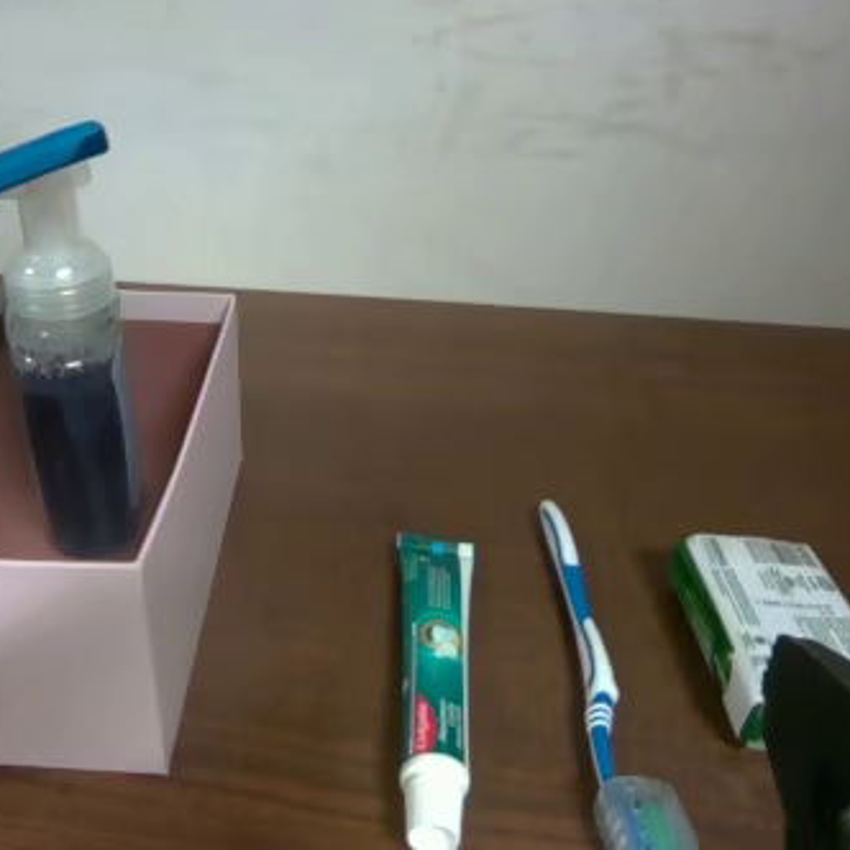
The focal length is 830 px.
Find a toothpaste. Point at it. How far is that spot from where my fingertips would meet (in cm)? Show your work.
Where the fingertips would meet: pixel (321, 691), depth ≈ 9.5 cm
Toothpaste: pixel (436, 564), depth ≈ 35.1 cm
Ahead = object depth - fingertip depth = 35.1 - 9.5 = 25.6 cm
Right of the fingertips ≈ 4.8 cm
Down from the fingertips ≈ 4.0 cm
Distance = √(ahead² + right² + down²) = √(25.6² + 4.8² + 4.0²) = 26.4 cm
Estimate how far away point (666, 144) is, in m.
0.55
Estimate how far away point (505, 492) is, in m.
0.42
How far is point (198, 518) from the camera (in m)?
0.32
